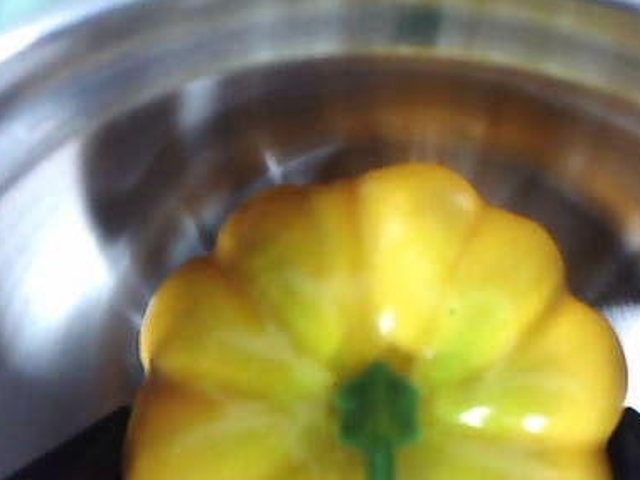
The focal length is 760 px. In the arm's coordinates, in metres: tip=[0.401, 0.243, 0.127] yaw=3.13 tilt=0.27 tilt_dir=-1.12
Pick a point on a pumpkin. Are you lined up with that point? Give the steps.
Pumpkin: at (381, 403)
Where the gripper would land: (374, 430)
Gap right in the image: about 0.003 m
Gap up in the image: about 0.010 m
Image right, in the arm's axes = (cos(yaw), sin(yaw)) = (cos(3.13), sin(3.13)) = (-1.000, 0.012)
Image up, in the arm's axes = (-sin(yaw), cos(yaw)) = (-0.012, -1.000)
Move = gap right * image right + gap up * image up = 0.003 * (-1.000, 0.012) + 0.010 * (-0.012, -1.000) = (-0.003, -0.010) m
New position = tip + move = (0.401, 0.243) + (-0.003, -0.010) = (0.398, 0.233) m
Distance to move = sqrt((-0.003)^2 + (-0.010)^2) = 0.010 m
Lined up (within 0.02 m)? 0.010 < 0.02, so yes
